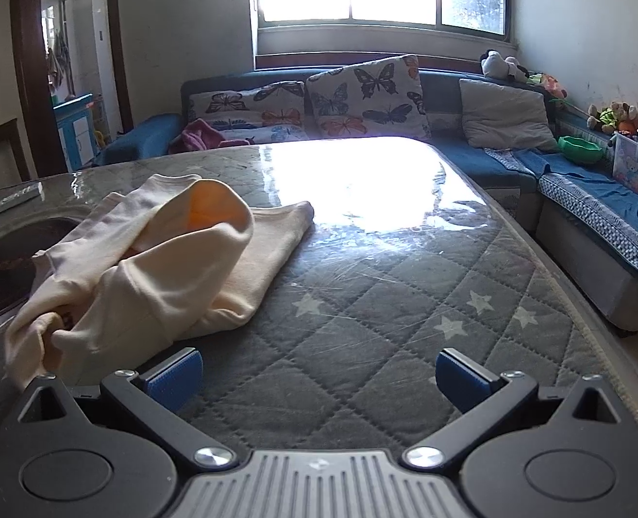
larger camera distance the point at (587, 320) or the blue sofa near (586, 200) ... blue sofa near (586, 200)
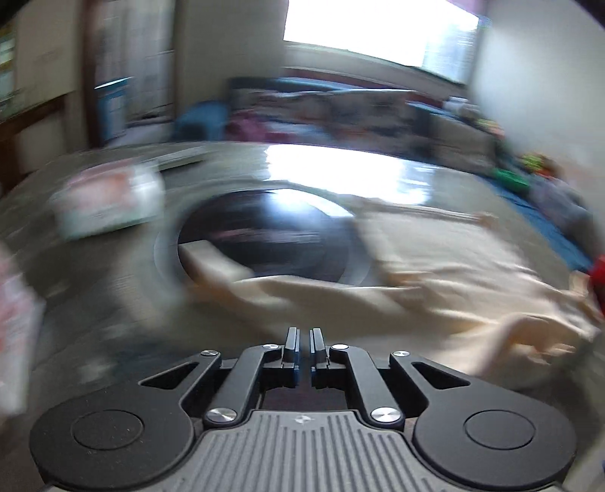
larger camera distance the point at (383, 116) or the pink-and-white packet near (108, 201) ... point at (383, 116)
